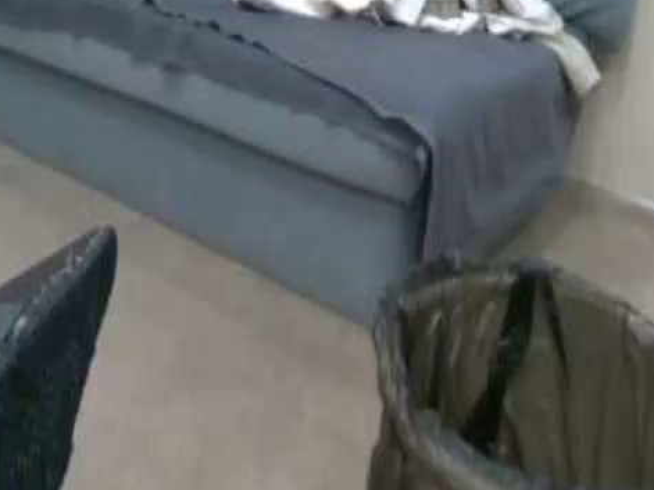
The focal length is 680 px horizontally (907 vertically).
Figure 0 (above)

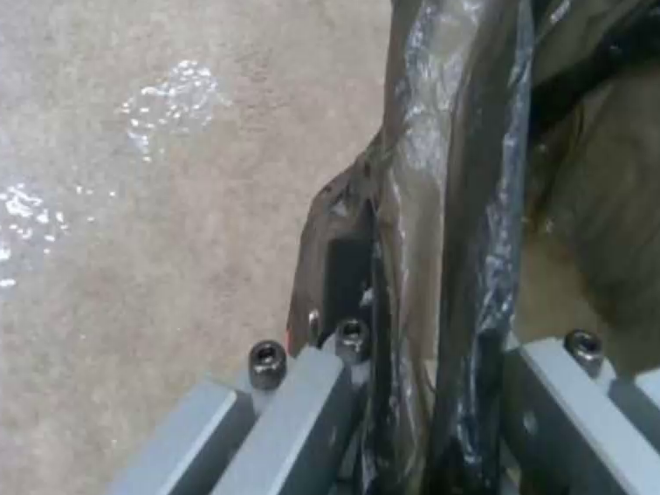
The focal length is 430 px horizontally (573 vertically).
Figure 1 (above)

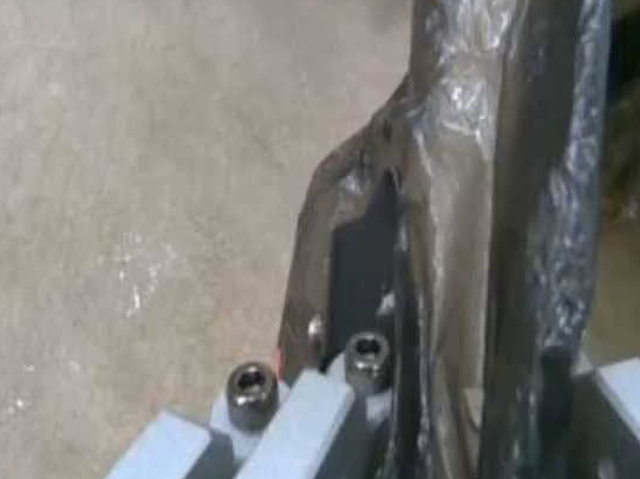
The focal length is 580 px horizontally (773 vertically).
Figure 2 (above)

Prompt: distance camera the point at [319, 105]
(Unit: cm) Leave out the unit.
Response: 60.1

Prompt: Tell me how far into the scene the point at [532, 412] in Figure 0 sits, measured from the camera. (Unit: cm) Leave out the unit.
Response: 61.2

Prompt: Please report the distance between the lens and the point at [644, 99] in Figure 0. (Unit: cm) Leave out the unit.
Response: 142.2

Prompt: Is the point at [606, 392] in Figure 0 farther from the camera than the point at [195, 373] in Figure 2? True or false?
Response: true

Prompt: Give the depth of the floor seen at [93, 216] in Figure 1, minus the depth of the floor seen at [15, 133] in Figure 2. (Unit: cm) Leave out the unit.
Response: -20.7

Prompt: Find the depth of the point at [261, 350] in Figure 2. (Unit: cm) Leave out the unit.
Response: 48.1

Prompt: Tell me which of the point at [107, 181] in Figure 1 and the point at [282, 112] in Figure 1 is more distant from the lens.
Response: point at [282, 112] in Figure 1

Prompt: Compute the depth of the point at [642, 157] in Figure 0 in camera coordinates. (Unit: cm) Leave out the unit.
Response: 144.9

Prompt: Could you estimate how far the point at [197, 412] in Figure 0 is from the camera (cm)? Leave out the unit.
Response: 84.3

